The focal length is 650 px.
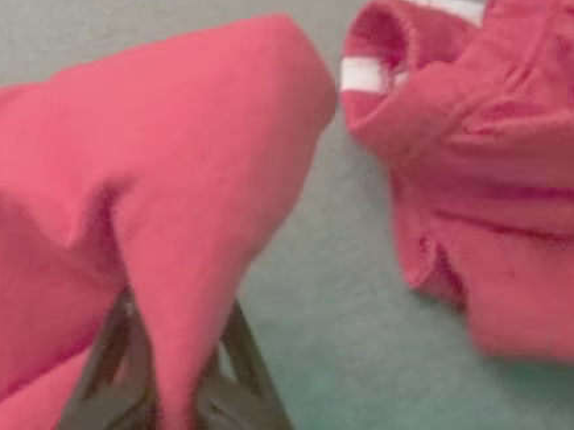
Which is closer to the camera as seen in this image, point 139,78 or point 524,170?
point 139,78

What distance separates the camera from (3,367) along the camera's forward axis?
10.2 cm

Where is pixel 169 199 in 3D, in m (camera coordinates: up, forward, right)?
(0.002, 0.091, -0.017)

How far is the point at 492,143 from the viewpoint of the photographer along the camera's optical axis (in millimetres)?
167

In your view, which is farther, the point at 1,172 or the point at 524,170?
the point at 524,170

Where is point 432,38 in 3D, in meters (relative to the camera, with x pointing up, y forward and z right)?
(0.052, 0.207, 0.042)

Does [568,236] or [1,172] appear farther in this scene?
[568,236]

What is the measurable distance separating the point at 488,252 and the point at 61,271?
112 mm

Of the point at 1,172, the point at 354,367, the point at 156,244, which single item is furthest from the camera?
the point at 354,367

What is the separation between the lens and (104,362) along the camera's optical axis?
0.084m

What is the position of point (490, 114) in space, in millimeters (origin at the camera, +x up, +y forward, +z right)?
(24, 170, 48)

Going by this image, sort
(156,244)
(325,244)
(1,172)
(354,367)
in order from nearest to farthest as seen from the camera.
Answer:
(156,244) → (1,172) → (354,367) → (325,244)

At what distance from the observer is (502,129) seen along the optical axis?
0.541 ft

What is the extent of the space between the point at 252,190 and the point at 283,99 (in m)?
0.018

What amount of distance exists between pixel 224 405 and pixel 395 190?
0.132m

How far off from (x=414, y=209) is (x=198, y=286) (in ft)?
0.374

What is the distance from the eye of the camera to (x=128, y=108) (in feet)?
0.348

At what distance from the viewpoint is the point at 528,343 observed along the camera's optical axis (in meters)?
0.158

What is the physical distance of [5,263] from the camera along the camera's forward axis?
0.337ft

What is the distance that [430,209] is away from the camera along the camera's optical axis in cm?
18.5

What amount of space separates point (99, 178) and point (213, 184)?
18mm

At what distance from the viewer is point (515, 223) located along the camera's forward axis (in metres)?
0.178

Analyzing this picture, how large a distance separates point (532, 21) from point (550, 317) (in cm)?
8.1
